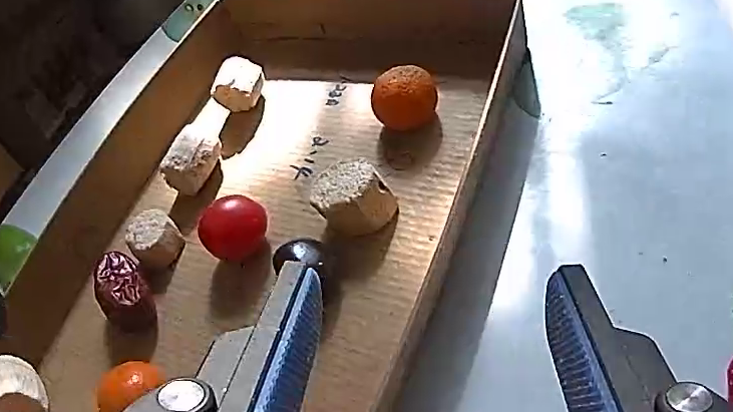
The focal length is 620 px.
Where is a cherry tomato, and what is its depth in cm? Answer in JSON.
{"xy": [235, 224], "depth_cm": 25.5}
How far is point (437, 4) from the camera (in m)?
0.324
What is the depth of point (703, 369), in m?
0.187
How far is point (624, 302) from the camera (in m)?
0.214
